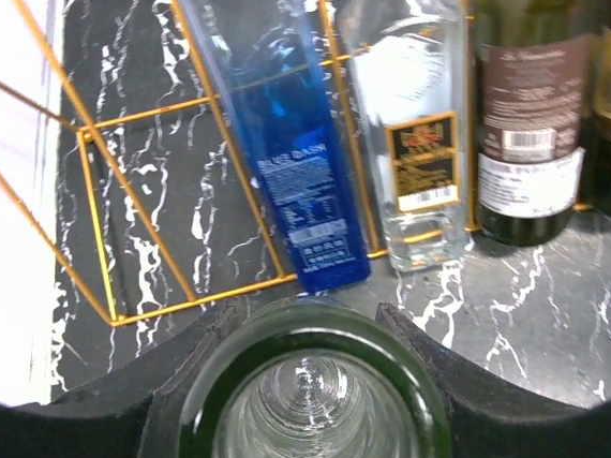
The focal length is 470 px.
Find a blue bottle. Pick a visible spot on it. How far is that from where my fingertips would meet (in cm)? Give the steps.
Where the fingertips would meet: at (307, 308), depth ≈ 14.9 cm
Blue bottle: at (252, 29), depth ≈ 23.7 cm
Forward = object depth - fingertip depth = 23.7 - 14.9 = 8.8 cm
Right of the fingertips ≈ -3.0 cm
Down from the fingertips ≈ -13.3 cm
Straight-line distance = √(forward² + right² + down²) = √(8.8² + (-3.0)² + (-13.3)²) = 16.2 cm
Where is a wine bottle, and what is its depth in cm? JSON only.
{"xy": [533, 28], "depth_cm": 25.7}
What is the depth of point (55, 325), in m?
0.452
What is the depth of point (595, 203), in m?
0.371
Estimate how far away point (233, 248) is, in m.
0.436
